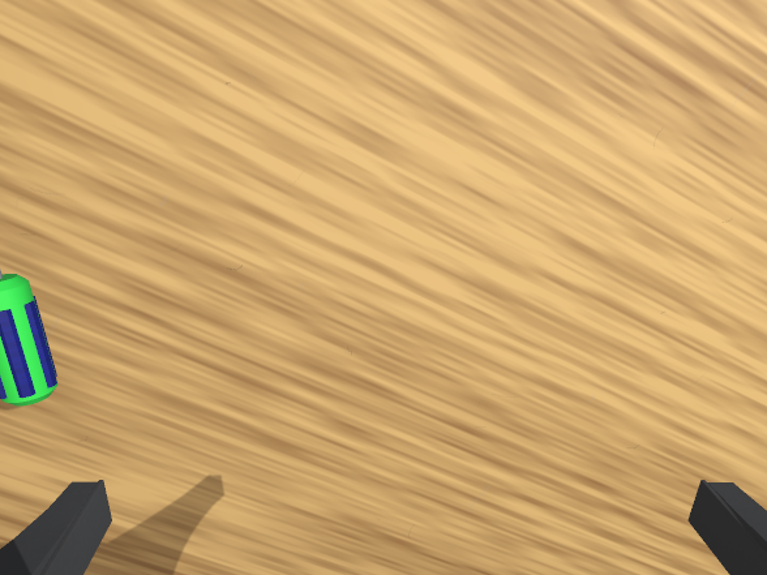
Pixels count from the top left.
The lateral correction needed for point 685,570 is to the right.
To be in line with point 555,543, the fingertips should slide 97 millimeters to the right.
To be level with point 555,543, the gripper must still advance 135 millimeters.
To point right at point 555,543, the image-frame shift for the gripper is down.
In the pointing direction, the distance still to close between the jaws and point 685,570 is 139 millimeters.
